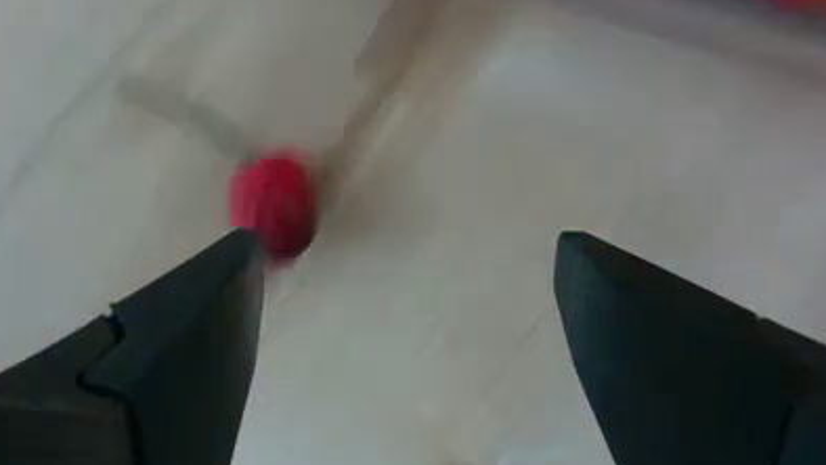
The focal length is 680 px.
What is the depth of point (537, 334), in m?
0.157
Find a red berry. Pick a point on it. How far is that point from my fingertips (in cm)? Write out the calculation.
Where the fingertips would meet: at (412, 259), depth ≈ 11.0 cm
Red berry: at (271, 195), depth ≈ 13.6 cm
Ahead = object depth - fingertip depth = 13.6 - 11.0 = 2.6 cm
Right of the fingertips ≈ -2.6 cm
Down from the fingertips ≈ -0.8 cm
Total distance = √(ahead² + right² + down²) = √(2.6² + (-2.6)² + (-0.8)²) = 3.8 cm
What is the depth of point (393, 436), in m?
0.161
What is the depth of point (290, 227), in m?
0.137
